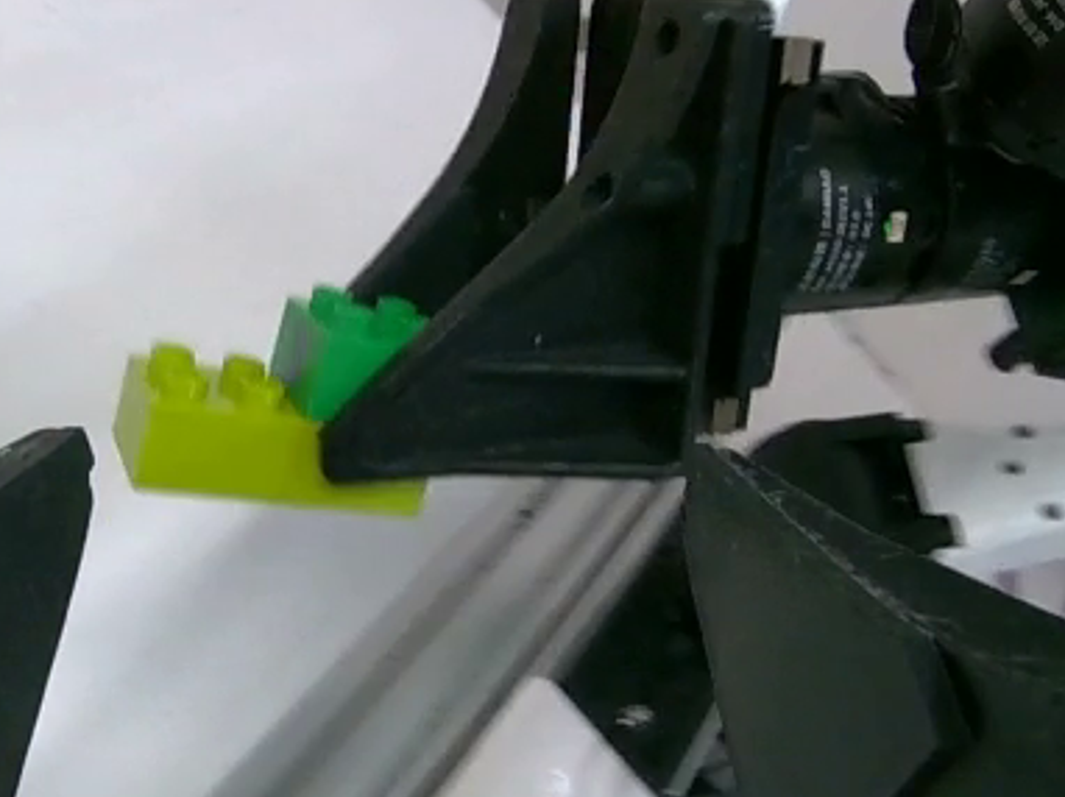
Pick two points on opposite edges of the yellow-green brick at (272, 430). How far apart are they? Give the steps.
True size ≈ 2.4 cm
Endpoints: (265, 500), (278, 380)
Size in the image = √((278 - 265)² + (500 - 380)²) = 121 px
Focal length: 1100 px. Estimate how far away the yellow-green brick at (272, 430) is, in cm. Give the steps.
Distance from the camera = focal length × true size / size in the image = 1100 × 2.4 / 121 = 21.8 cm
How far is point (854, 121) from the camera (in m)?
0.26
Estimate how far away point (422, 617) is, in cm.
48.5
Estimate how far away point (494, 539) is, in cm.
53.0
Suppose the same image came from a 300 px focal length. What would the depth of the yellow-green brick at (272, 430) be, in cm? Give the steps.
Distance from the camera = focal length × true size / size in the image = 300 × 2.4 / 121 = 6.0 cm
